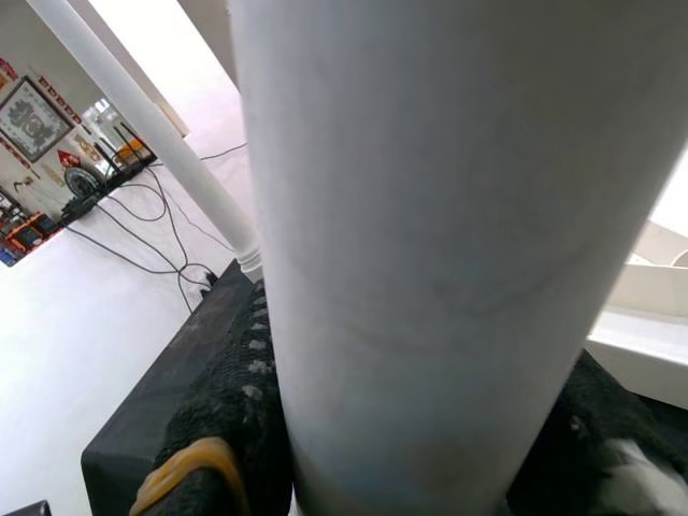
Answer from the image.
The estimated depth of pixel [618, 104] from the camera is 3.9 cm.
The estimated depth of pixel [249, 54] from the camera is 4.5 cm.
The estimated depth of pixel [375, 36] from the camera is 3.8 cm.
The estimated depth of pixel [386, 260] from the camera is 4.7 cm.
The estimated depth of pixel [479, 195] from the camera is 4.2 cm.
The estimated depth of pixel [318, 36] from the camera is 4.0 cm.
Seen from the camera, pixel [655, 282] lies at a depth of 21.1 cm.
